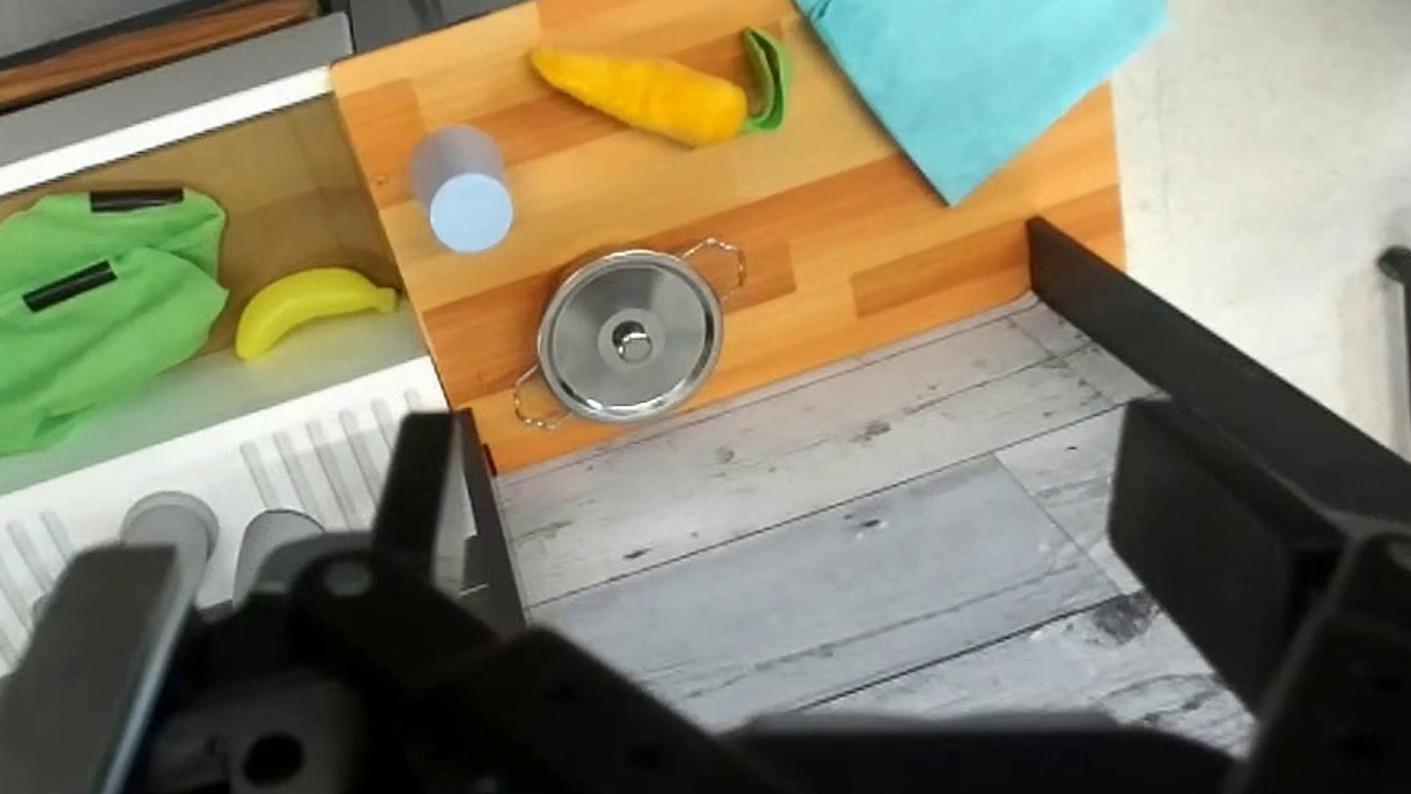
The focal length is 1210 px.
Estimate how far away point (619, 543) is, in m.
0.60
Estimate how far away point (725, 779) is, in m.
0.08
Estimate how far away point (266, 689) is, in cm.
10.3
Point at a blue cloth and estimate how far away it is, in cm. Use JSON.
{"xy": [974, 23], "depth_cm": 61.5}
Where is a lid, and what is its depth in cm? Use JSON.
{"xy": [629, 334], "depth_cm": 65.8}
